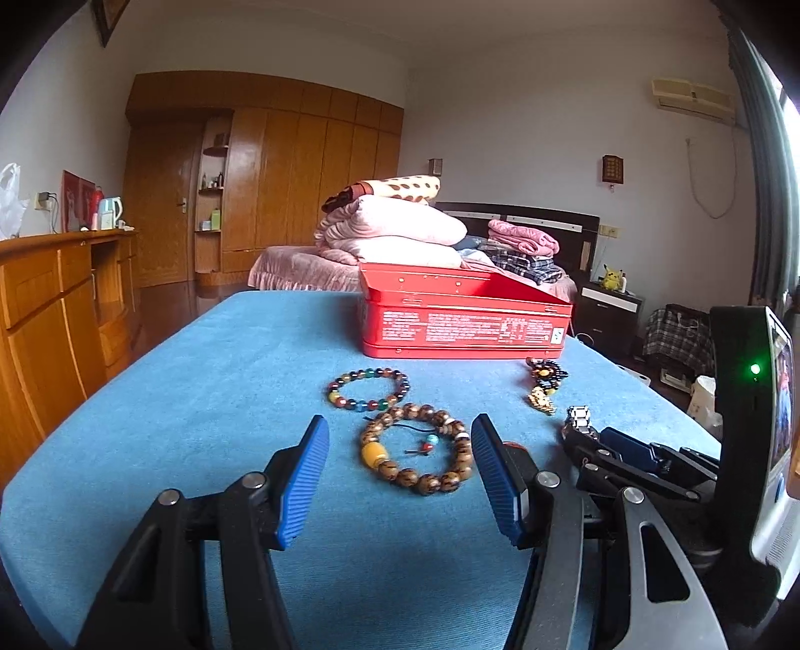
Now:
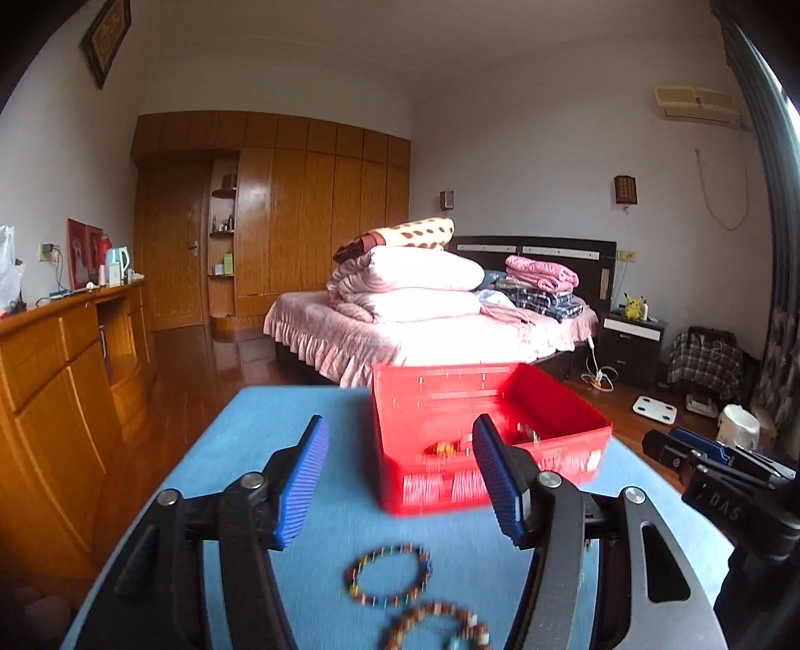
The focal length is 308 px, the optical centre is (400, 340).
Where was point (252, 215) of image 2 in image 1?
[242, 172]
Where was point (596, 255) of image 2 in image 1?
[579, 228]
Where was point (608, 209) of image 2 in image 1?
[594, 186]
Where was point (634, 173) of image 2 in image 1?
[623, 155]
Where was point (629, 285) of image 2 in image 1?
[609, 258]
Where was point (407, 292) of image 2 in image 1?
[390, 239]
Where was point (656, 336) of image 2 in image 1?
[633, 308]
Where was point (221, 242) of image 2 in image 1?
[209, 199]
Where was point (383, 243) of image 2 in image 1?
[371, 192]
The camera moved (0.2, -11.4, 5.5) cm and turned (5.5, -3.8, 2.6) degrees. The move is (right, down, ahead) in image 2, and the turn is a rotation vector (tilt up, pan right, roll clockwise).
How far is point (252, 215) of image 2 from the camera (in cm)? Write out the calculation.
Same point in image 1: (242, 172)
Lens distortion: too large to triangulate
Estimated depth ~ 287.7 cm
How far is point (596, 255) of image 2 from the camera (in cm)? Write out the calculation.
Same point in image 1: (579, 228)
Lens distortion: too large to triangulate
Estimated depth ~ 211.1 cm
